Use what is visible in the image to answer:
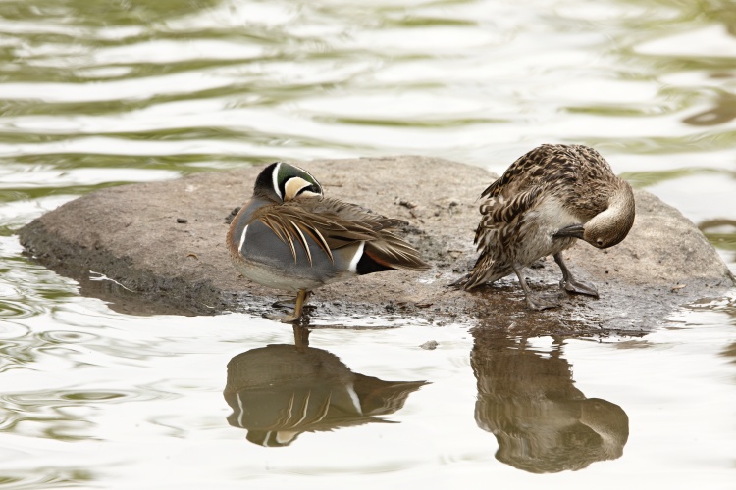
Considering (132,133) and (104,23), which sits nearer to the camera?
(132,133)

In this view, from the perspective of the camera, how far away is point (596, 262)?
52.1ft

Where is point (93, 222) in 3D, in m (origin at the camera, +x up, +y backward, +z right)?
(0.17, -16.91, -2.08)

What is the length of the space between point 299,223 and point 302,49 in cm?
1438

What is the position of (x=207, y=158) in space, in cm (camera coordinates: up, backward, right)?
(85, -2180, -157)

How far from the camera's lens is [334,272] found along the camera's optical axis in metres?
13.7

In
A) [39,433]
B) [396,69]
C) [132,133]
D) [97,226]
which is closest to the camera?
[39,433]

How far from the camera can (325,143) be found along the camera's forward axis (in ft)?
74.8

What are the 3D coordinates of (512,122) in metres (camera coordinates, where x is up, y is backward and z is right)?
(1.32, -24.11, 1.56)

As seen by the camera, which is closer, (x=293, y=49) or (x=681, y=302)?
(x=681, y=302)

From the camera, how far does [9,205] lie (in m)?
19.3

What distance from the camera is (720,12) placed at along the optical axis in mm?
30422

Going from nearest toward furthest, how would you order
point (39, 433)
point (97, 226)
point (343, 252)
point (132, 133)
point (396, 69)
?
point (39, 433)
point (343, 252)
point (97, 226)
point (132, 133)
point (396, 69)

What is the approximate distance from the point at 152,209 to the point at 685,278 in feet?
14.1

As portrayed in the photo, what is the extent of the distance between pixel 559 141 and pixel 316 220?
929 centimetres

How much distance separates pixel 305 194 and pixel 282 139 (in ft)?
28.3

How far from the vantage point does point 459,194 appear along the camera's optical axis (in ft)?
58.5

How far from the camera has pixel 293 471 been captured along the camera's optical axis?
10.3 m

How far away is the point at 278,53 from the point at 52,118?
4996 millimetres

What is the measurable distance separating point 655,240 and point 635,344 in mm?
3158

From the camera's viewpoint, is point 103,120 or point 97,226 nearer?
point 97,226

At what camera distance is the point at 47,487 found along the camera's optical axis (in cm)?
998

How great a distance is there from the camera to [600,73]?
26656mm
